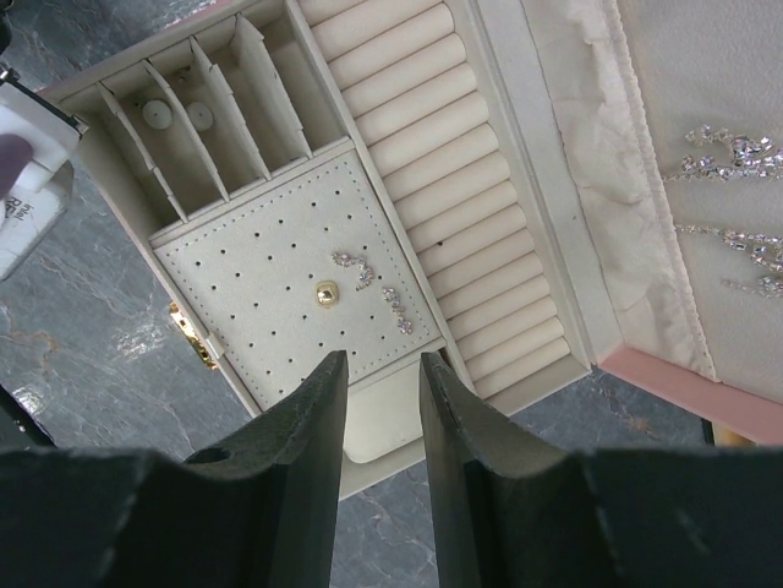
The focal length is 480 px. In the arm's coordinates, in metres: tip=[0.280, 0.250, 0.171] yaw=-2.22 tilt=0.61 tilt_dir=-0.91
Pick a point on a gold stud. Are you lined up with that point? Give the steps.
Gold stud: pixel (327, 288)
Going straight down, the gripper lands at: (353, 291)
Offset right in the image ≈ -0.013 m
Offset up in the image ≈ 0.002 m
Image right, in the arm's axes = (cos(yaw), sin(yaw)) = (cos(-2.22), sin(-2.22)) = (-0.605, -0.797)
Image up, in the arm's axes = (-sin(yaw), cos(yaw)) = (0.797, -0.605)
Move = offset right × image right + offset up × image up = -0.013 × (-0.605, -0.797) + 0.002 × (0.797, -0.605) = (0.009, 0.009) m
New position = tip + move = (0.280, 0.250) + (0.009, 0.009) = (0.289, 0.259) m
Distance to move = √(0.009² + 0.009²) = 0.013 m
Lined up (within 0.02 m)? 0.013 < 0.02, so yes
